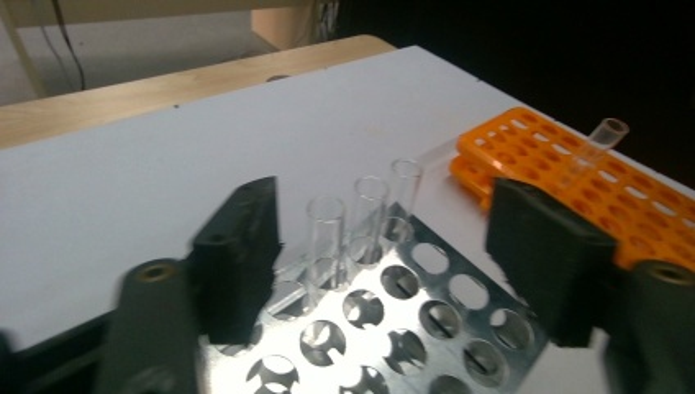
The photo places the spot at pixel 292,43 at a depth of 1873 millimetres.
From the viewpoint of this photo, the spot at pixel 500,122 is 344 millimetres away.
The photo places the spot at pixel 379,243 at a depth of 179 millimetres.
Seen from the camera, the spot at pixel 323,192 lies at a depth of 306 millimetres.
